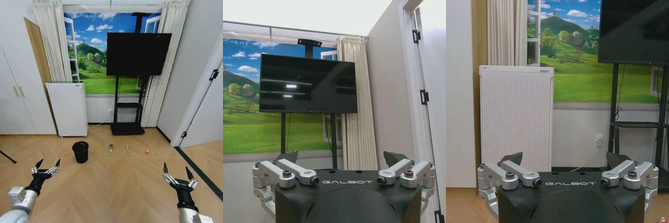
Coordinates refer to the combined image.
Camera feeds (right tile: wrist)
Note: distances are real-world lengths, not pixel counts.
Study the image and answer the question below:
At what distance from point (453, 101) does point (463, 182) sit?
667mm

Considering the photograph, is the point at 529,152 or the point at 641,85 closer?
the point at 529,152

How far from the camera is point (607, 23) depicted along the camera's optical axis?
1586mm

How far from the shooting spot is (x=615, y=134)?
1.72 meters

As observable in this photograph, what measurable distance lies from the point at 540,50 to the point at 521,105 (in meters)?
0.74

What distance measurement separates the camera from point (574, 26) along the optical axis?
1.84 m

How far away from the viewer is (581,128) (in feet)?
6.46

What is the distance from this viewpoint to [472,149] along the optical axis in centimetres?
144.9

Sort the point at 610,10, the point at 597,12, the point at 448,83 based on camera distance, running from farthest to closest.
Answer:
the point at 597,12
the point at 610,10
the point at 448,83

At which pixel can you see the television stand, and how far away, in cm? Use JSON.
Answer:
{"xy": [660, 144], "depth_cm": 189.0}

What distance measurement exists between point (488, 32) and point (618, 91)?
1400mm

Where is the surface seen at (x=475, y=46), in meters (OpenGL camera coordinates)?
(-0.642, 0.506, -1.421)

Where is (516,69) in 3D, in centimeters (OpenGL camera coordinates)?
(-30.8, 31.6, -136.6)

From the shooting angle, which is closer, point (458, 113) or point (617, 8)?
point (458, 113)

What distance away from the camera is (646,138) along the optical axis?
6.574 feet

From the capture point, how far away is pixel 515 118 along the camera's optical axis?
55.18 inches

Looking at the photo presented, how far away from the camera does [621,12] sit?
1585 millimetres

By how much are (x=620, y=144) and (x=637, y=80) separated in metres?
0.71

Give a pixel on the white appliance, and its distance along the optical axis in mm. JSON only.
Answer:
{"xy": [516, 116], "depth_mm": 1401}
